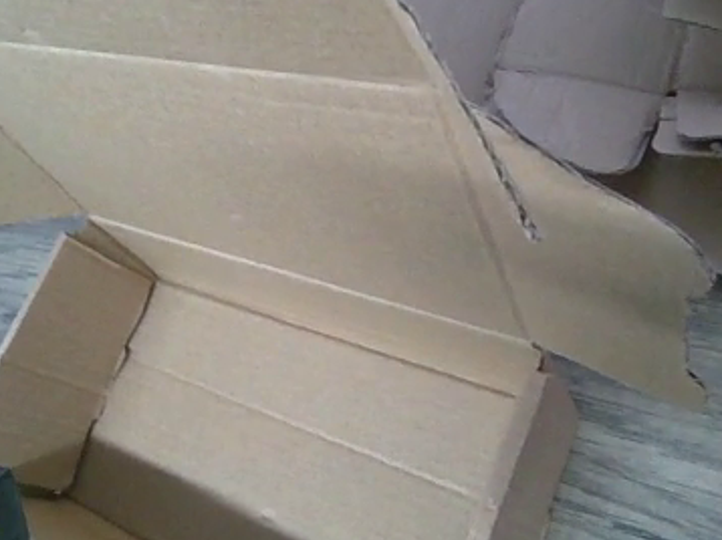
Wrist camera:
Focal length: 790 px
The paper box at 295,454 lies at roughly 10.7 inches from the camera.
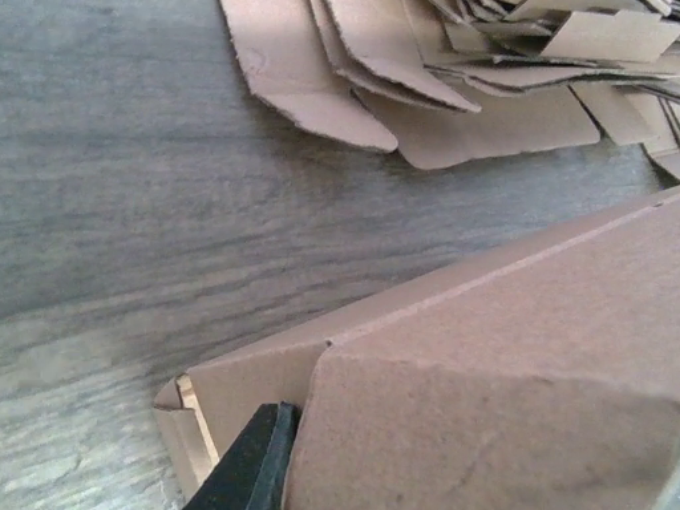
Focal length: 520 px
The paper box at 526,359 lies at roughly 2.8 inches from the camera.
